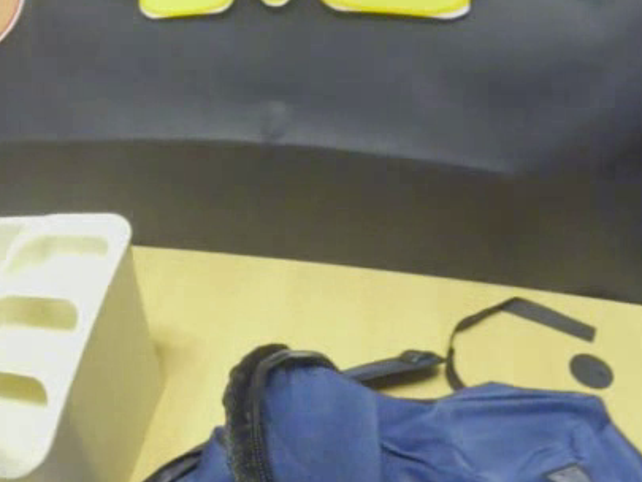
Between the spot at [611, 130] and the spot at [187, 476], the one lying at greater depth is the spot at [611, 130].
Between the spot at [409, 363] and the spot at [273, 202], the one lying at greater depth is the spot at [273, 202].
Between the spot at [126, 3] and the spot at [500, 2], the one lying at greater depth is the spot at [126, 3].
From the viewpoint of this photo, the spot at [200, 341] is 56.3 centimeters away.
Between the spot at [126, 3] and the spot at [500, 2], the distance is 41.7 centimeters.
